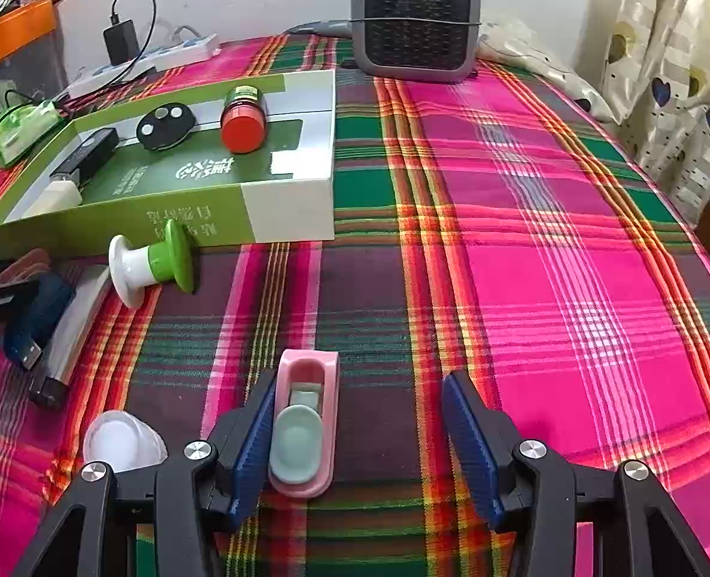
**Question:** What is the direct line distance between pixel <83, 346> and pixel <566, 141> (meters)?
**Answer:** 0.343 meters

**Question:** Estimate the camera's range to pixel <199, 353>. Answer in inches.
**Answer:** 5.3 inches

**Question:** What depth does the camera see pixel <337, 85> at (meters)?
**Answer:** 0.294 meters

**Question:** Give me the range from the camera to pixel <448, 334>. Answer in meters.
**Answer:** 0.138 meters

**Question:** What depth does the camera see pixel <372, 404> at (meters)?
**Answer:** 0.121 meters

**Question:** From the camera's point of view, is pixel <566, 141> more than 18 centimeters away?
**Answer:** yes

